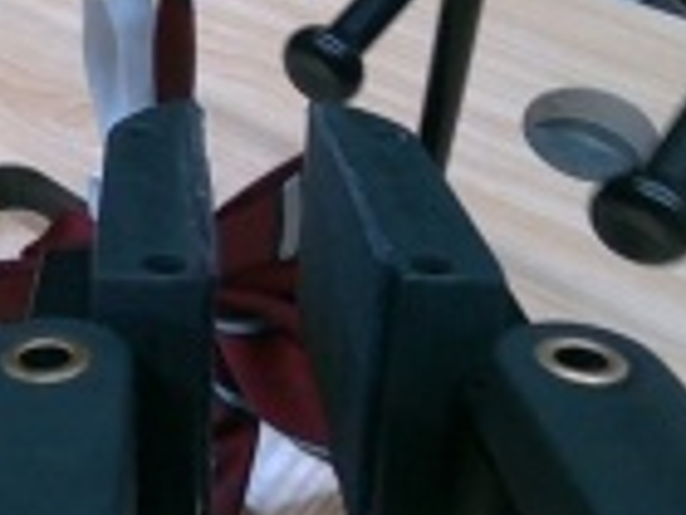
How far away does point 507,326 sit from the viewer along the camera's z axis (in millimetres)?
79

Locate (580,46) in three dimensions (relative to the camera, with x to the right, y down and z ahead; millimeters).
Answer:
(94, -86, 446)

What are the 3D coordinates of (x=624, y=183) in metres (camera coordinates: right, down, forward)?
(0.034, -0.009, 0.139)

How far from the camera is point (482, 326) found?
7.9 cm

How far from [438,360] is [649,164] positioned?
0.071m

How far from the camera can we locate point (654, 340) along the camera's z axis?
0.360 metres

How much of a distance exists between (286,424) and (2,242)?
0.125 m

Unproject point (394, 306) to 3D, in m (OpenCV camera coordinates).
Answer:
(0.003, 0.003, 0.078)

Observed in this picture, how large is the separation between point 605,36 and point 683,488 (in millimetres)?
411

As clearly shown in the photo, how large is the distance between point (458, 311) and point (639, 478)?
0.061ft

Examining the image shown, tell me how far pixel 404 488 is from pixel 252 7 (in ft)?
1.249

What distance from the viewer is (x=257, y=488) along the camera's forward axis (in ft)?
0.986

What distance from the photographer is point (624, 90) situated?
432 mm

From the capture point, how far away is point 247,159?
0.390 meters

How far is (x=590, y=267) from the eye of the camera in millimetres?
376

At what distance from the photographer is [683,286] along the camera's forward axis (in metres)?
0.374

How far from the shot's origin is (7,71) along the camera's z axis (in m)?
0.405
